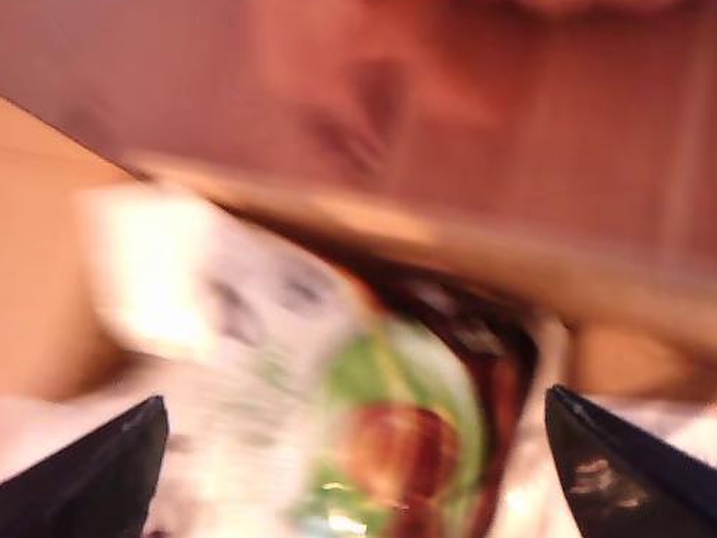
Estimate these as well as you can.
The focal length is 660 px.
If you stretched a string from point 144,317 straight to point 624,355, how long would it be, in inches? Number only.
5.4
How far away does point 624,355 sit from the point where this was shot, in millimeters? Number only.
198
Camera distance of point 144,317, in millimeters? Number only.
173
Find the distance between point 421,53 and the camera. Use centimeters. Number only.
24.6
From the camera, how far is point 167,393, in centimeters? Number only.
16.9
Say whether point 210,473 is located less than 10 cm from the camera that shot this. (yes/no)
no
